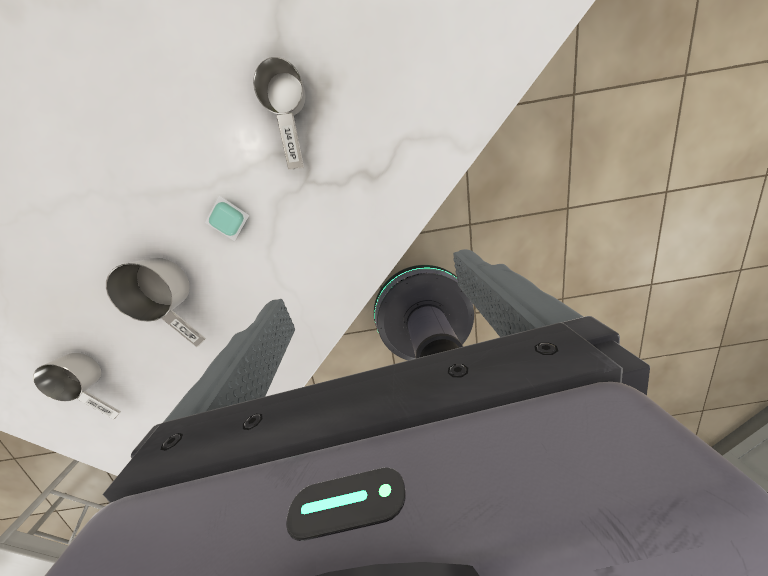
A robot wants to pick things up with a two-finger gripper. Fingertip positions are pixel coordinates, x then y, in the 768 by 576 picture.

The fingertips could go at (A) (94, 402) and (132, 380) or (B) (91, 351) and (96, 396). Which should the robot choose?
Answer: B

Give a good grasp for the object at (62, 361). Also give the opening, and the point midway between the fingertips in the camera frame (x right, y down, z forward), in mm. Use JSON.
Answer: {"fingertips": [[54, 352], [92, 392]], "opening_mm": 84, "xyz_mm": [-502, 137, 466]}

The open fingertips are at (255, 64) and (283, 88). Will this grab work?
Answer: Yes

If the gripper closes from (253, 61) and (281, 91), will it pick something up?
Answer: Yes

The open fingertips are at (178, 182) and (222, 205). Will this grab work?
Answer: No

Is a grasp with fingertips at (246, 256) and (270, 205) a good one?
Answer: No

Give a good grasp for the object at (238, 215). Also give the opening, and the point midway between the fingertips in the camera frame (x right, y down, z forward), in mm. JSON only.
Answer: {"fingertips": [[209, 207], [250, 230]], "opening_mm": 60, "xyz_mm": [-214, -96, 401]}

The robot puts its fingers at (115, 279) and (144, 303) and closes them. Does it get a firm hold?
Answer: No

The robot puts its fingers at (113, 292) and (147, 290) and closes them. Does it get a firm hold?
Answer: Yes

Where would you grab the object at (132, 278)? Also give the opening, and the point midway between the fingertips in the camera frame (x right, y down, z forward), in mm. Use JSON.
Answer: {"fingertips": [[166, 294], [166, 326]], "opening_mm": 53, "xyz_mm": [-323, 33, 428]}

